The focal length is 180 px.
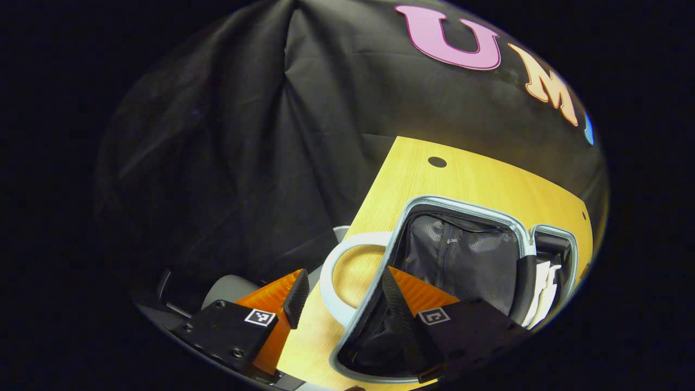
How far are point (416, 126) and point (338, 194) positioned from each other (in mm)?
534

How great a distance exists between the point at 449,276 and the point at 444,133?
51.4 centimetres

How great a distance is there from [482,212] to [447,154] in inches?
13.16

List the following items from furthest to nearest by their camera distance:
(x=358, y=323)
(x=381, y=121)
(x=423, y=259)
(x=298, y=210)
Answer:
(x=298, y=210)
(x=381, y=121)
(x=423, y=259)
(x=358, y=323)

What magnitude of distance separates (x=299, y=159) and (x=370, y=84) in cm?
42.1

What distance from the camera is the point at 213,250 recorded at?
464 millimetres

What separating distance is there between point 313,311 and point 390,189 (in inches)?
11.91

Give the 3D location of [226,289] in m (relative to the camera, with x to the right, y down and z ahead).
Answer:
(-0.416, 0.356, 0.410)

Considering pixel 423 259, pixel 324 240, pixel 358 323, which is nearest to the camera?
pixel 358 323

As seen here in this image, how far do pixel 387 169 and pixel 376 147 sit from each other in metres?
0.270

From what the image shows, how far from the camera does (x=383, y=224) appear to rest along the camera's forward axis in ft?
0.979

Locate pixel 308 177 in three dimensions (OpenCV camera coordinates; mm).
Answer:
(-166, -99, 732)

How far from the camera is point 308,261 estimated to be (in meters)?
0.896

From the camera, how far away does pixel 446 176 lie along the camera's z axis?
390 mm

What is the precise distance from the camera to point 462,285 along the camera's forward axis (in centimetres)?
16.0

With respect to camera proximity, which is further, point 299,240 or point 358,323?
point 299,240

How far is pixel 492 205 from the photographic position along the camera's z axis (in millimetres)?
302

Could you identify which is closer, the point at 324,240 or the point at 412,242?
the point at 412,242

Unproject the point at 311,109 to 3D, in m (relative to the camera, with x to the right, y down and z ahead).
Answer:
(-0.131, -0.373, 0.563)

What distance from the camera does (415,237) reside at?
0.763ft

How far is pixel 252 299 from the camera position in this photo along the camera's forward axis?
0.077 m

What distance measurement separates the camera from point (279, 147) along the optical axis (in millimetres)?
587

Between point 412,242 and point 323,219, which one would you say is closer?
point 412,242
